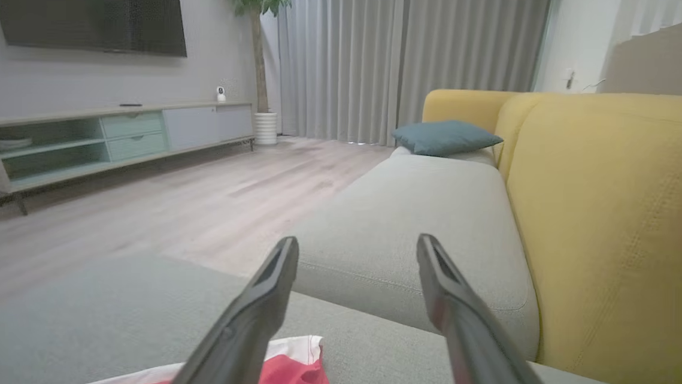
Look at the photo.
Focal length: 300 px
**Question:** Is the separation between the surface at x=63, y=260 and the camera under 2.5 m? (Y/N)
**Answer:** Y

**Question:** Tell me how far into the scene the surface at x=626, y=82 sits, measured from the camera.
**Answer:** 1.08 m

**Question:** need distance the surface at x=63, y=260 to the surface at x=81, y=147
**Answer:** 1.02 m

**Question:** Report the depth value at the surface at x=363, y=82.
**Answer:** 3.76 m

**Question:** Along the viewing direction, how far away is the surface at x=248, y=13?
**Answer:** 3.41 m

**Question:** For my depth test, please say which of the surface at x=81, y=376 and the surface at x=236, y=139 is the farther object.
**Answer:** the surface at x=236, y=139

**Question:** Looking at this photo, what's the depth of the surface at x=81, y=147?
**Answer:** 1.90 m

